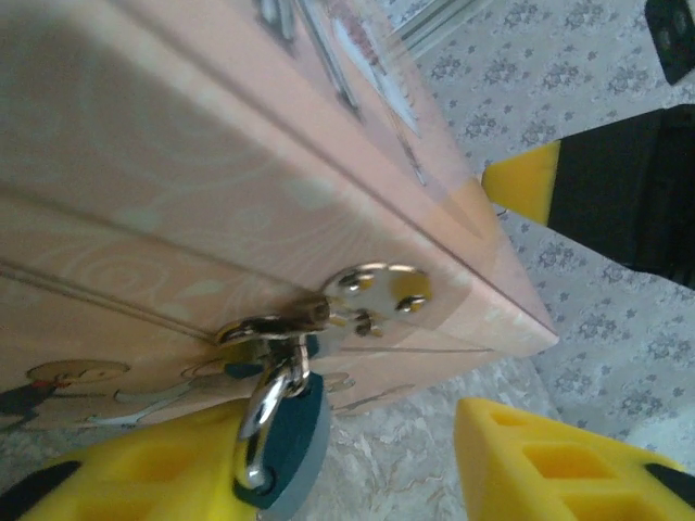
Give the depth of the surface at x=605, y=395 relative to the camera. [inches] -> 23.7 in.
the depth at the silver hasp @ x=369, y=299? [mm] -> 66 mm.
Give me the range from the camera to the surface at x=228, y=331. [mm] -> 63 mm.
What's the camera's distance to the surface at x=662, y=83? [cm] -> 57.2 cm.
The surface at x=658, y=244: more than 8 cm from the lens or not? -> Yes.
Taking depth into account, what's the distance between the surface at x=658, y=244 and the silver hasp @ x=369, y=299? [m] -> 0.155 m.
